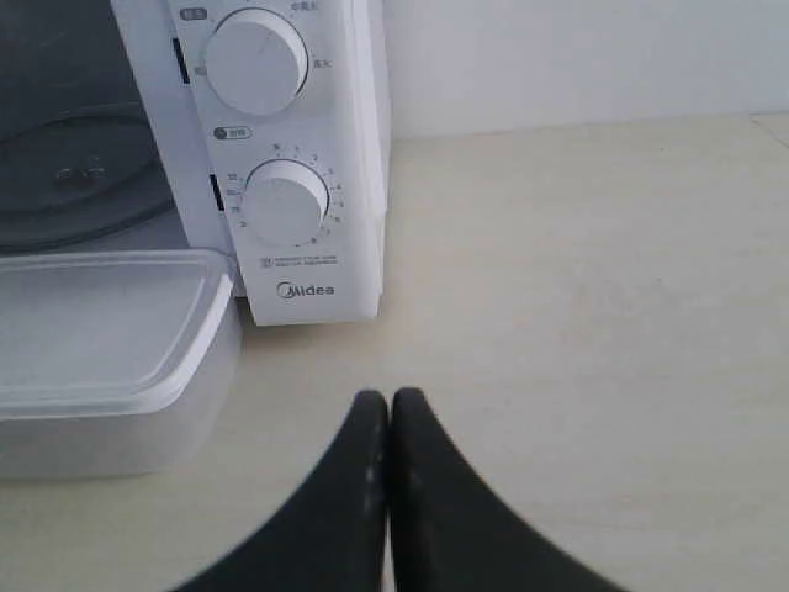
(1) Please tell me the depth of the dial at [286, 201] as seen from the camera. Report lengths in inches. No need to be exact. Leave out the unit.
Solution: 13
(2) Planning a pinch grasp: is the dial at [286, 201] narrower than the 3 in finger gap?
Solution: yes
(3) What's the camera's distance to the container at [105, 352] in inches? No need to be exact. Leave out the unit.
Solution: 12
